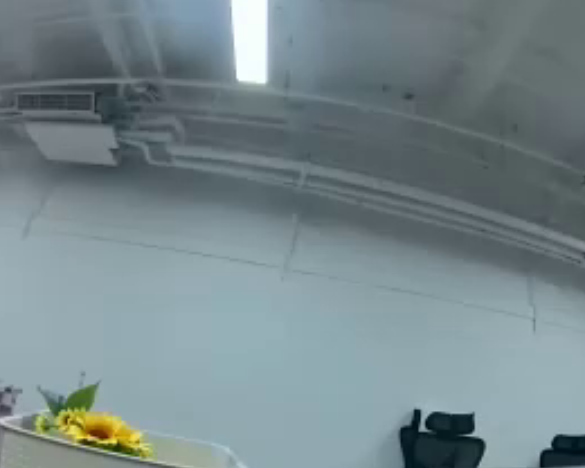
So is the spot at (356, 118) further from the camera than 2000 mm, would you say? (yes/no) Yes
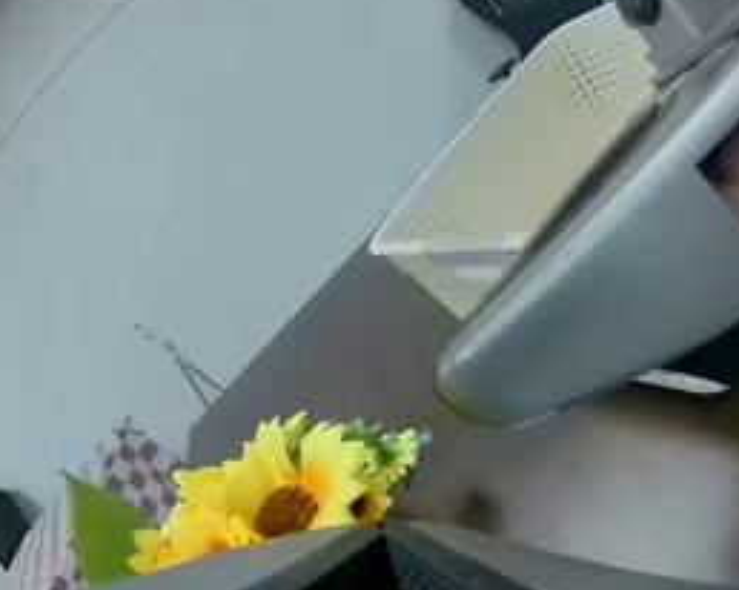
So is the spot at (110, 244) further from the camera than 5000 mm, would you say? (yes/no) No
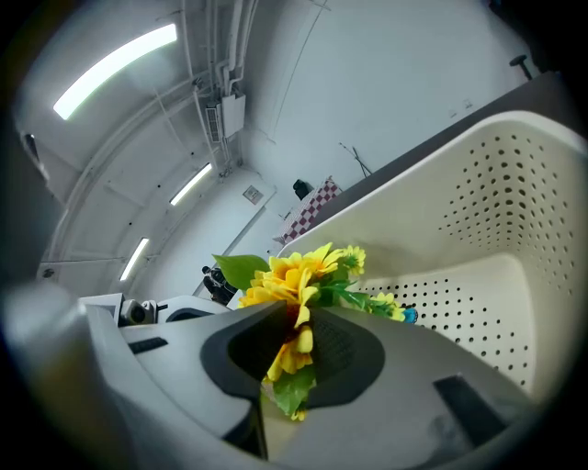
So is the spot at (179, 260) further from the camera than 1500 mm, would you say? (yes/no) Yes
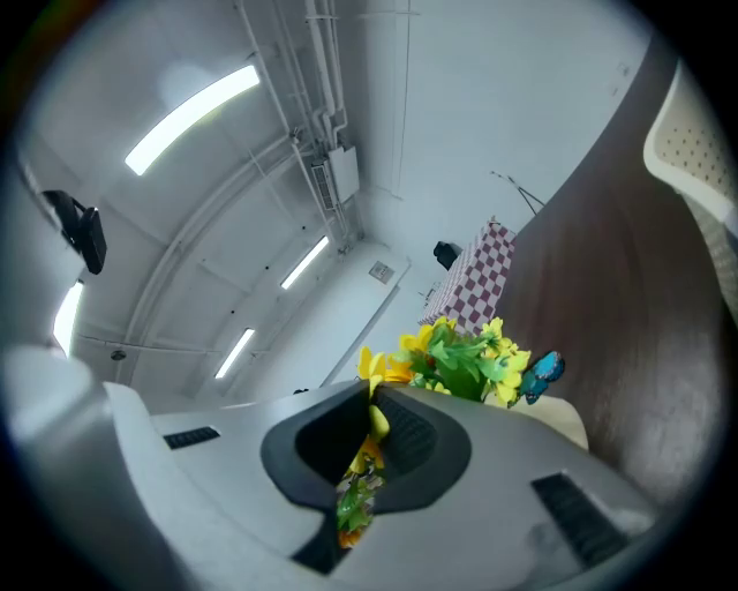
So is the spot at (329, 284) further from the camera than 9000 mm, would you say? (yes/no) No
